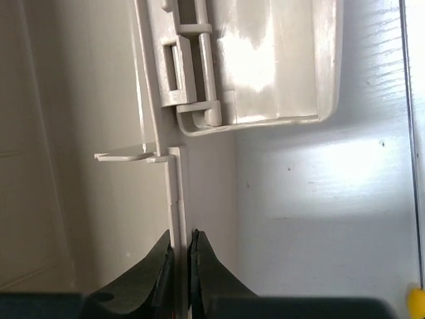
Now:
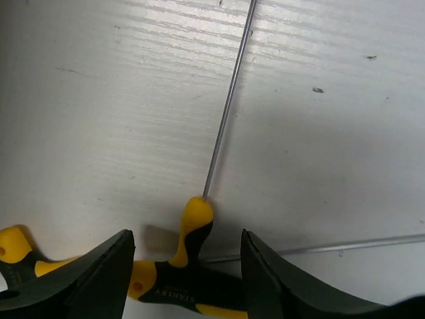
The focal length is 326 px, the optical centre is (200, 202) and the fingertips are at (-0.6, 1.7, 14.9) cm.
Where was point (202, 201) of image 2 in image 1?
[423, 292]
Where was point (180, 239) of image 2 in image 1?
out of view
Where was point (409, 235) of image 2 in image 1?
out of view
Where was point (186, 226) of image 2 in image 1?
[416, 315]
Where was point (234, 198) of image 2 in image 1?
out of view
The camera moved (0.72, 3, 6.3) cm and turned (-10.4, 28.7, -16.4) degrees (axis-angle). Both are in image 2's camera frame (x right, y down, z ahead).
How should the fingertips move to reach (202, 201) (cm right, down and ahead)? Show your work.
Match in image 1: (423, 292)
Lens distortion: small
Without the rotation = (423, 292) rotated by (10.4, -28.7, 16.4) degrees = (211, 248)
Parallax in y = 248 - 201 = 47 px
Pixels from centre = 248 - 202 = 46 px
Depth = (focal length * move down - pixels from centre * move ahead) / parallax = (326 * 3 - 46 * 6.3) / 47 = (978 - 289.8) / 47 = 688.2 / 47 = 14.6 cm
Right of the camera = (x - centre x) * depth / focal length = (202 - 200) * 14.6 / 326 = 0.1 cm
Down from the camera = (y - centre y) * depth / focal length = (201 - 202) * 14.6 / 326 = 0.0 cm
Offset = (right, down, depth) - fingertips = (0.1, 0.0, 14.6) - (-0.6, 1.7, 14.9) = (0.7, -1.7, -0.3) cm
Between the fingers? maybe
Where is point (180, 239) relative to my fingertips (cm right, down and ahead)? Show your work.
Match in image 1: out of view, so can't triangulate
Depth by eye ≈ 14.8 cm
Right of the camera = (x - centre x) * depth / focal length = (180 - 200) * 14.8 / 326 = -0.9 cm
Down from the camera = (y - centre y) * depth / focal length = (239 - 202) * 14.8 / 326 = 1.7 cm
Offset = (right, down, depth) - fingertips = (-0.9, 1.7, 14.8) - (-0.6, 1.7, 14.9) = (-0.3, 0.0, -0.1) cm
Between the fingers? yes
